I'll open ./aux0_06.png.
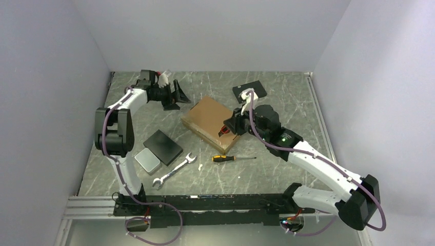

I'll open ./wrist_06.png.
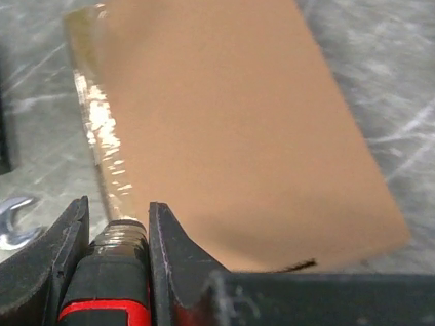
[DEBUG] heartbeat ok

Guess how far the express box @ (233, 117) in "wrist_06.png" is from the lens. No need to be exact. 33 cm
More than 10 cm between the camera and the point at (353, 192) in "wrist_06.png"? Yes
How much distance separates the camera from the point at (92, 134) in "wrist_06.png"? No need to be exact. 33 cm
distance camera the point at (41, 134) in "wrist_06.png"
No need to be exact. 41 cm
